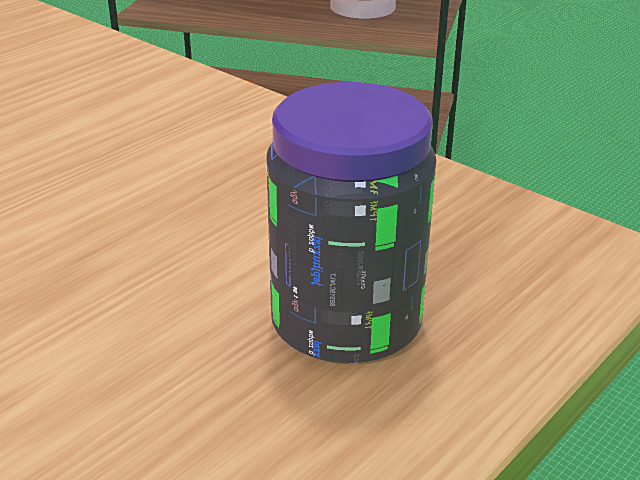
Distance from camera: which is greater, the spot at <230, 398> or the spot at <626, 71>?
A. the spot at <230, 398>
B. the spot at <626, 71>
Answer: B. the spot at <626, 71>
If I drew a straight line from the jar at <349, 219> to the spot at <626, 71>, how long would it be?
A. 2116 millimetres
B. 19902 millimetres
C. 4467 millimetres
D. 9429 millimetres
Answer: A. 2116 millimetres
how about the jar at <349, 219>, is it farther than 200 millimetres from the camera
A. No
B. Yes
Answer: B. Yes
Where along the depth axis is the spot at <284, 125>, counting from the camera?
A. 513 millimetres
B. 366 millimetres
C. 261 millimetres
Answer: B. 366 millimetres
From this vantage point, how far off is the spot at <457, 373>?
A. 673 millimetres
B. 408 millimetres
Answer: B. 408 millimetres
